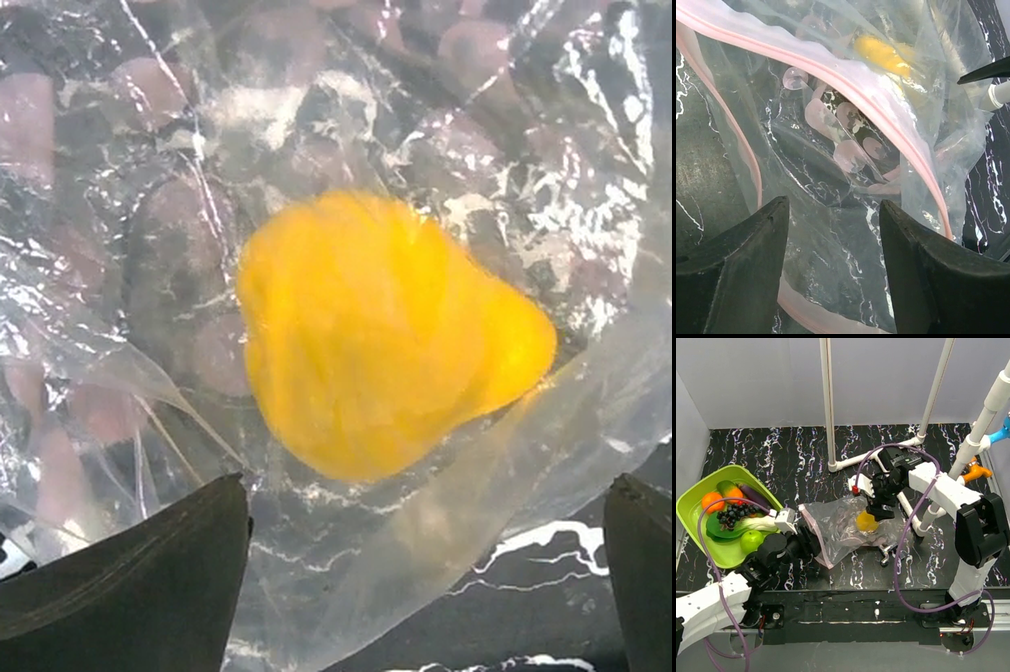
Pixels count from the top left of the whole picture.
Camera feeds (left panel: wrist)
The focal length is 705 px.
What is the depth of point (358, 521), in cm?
24.0
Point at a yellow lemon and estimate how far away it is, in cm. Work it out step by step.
Pixel: (386, 332)
Edges: (304, 200), (448, 435)
Size in pixels = √((448 − 304)² + (435 − 200)²) = 276 px
True size ≈ 7.9 cm
Depth = focal length × true size / size in pixels = 705 × 7.9 / 276 = 20.2 cm
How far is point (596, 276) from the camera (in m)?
0.220
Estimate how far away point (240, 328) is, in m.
0.217
